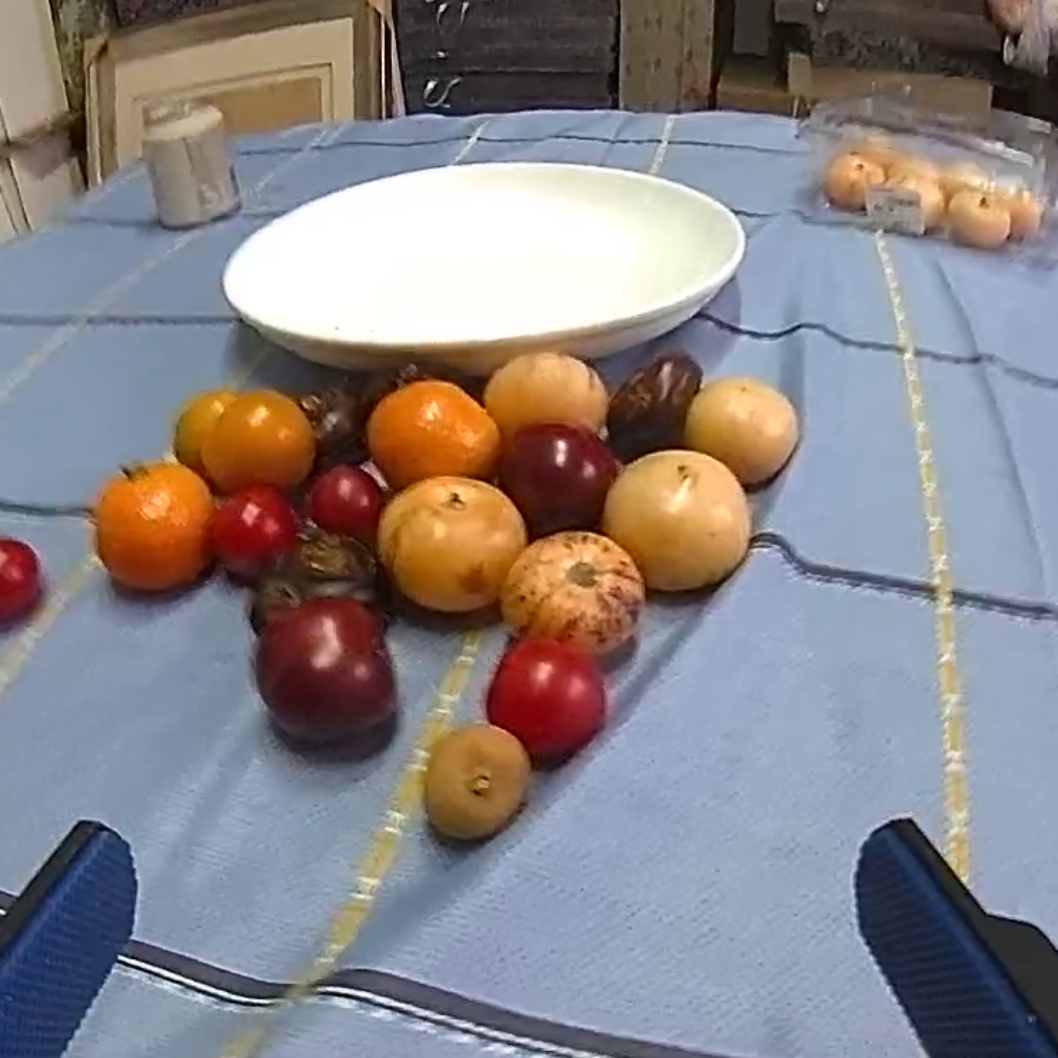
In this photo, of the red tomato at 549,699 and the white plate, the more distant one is the white plate.
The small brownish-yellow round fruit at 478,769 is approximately 1.0 inches in width.
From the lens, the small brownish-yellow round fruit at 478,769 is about 8.1 inches away.
